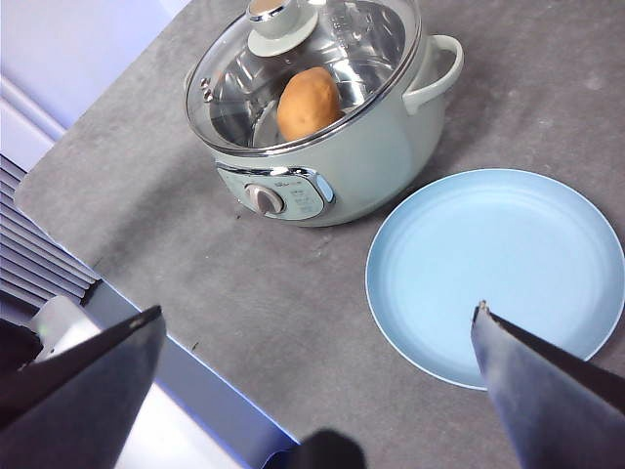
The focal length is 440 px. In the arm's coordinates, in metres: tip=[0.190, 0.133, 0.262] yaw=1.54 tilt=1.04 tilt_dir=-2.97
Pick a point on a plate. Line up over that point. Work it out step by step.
Plate: at (498, 268)
Spot straight below the gripper: (427, 461)
Gap right in the image ~ 0.083 m
Gap up in the image ~ 0.144 m
Image right, in the arm's axes = (cos(yaw), sin(yaw)) = (cos(1.54), sin(1.54)) = (0.031, 1.000)
Image up, in the arm's axes = (-sin(yaw), cos(yaw)) = (-1.000, 0.031)
Move = gap right * image right + gap up * image up = 0.083 * (0.031, 1.000) + 0.144 * (-1.000, 0.031) = (-0.141, 0.087) m
Target = tip + move = (0.190, 0.133) + (-0.141, 0.087) = (0.049, 0.220) m
Distance to move = sqrt((-0.141)**2 + 0.087**2) = 0.166 m
Lined up already (within 0.02 m)? 0.166 >= 0.02, so no
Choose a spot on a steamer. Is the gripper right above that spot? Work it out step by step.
Steamer: at (332, 157)
Spot straight below the gripper: (427, 461)
Gap right in the image ~ -0.035 m
Gap up in the image ~ 0.211 m
Image right, in the arm's axes = (cos(yaw), sin(yaw)) = (cos(1.54), sin(1.54)) = (0.031, 1.000)
Image up, in the arm's axes = (-sin(yaw), cos(yaw)) = (-1.000, 0.031)
Move = gap right * image right + gap up * image up = -0.035 * (0.031, 1.000) + 0.211 * (-1.000, 0.031) = (-0.212, -0.028) m
Target = tip + move = (0.190, 0.133) + (-0.212, -0.028) = (-0.022, 0.105) m
Distance to move = sqrt((-0.212)**2 + (-0.028)**2) = 0.214 m
Lined up (within 0.02 m)? 0.214 >= 0.02, so no
